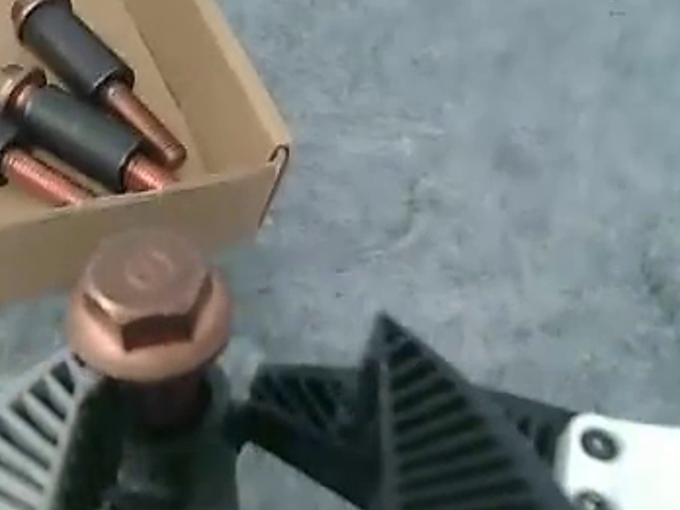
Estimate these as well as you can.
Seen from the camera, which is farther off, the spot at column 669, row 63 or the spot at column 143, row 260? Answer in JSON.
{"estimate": "spot at column 669, row 63"}
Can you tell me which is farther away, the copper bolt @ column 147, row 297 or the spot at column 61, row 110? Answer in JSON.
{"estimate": "spot at column 61, row 110"}
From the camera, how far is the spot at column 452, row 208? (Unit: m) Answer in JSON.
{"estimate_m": 0.278}
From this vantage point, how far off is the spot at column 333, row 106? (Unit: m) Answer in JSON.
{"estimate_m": 0.291}
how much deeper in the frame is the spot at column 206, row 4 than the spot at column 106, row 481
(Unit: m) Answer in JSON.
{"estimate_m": 0.136}
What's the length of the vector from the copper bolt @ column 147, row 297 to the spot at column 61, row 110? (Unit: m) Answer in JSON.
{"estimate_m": 0.152}
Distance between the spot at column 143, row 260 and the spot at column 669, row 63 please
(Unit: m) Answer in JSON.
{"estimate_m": 0.287}
